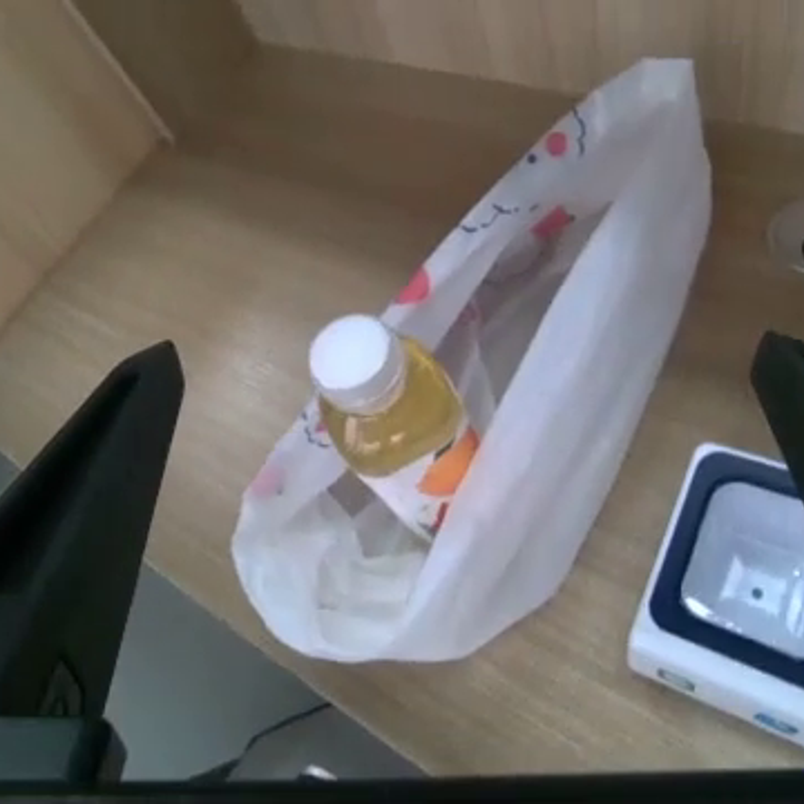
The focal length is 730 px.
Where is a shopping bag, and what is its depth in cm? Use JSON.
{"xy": [599, 253], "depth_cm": 37.2}
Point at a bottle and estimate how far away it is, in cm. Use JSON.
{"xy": [391, 405], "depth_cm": 30.4}
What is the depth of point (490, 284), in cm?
45.4
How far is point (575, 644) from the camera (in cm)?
38.3
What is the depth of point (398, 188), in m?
0.59
